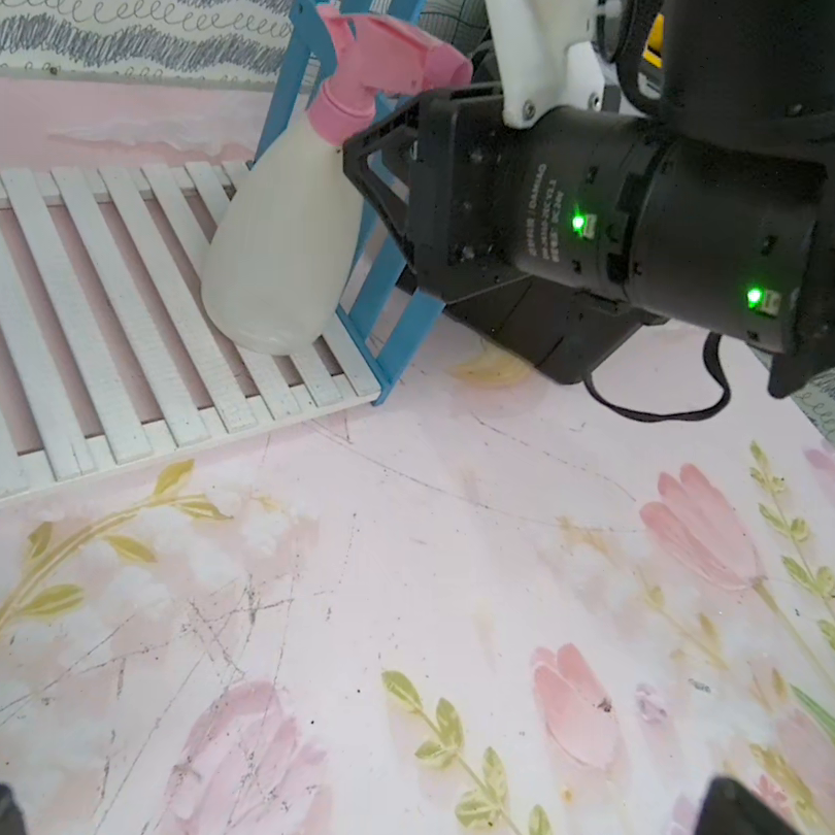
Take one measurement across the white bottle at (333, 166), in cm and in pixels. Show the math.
True size: about 19.0 cm
Edges: (243, 346), (405, 23)
Size in pixels = sqrt((405 - 243)^2 + (346 - 23)^2) = 361 px
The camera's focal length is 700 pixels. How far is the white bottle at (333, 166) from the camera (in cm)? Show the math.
Depth = focal length * true size / size in pixels = 700 * 19.0 / 361 = 36.8 cm
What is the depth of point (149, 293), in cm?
43.2
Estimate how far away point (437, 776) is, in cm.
35.0
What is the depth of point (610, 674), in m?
0.426
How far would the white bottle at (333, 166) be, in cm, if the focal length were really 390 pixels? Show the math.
Depth = focal length * true size / size in pixels = 390 * 19.0 / 361 = 20.5 cm
